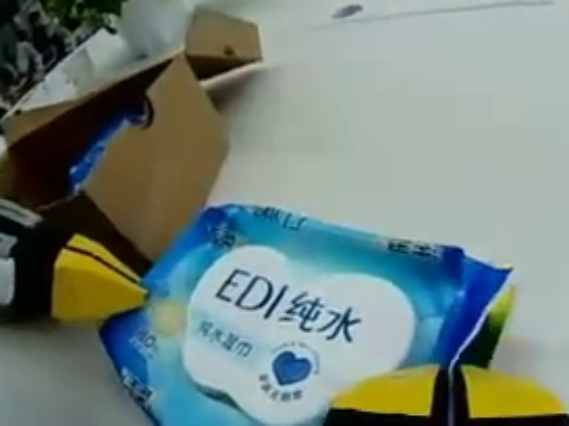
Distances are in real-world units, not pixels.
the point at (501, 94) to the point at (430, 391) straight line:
242mm
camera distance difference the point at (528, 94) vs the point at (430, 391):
162mm
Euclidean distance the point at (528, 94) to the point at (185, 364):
259mm
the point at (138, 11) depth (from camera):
731mm
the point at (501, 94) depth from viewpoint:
263mm
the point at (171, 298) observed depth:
213mm
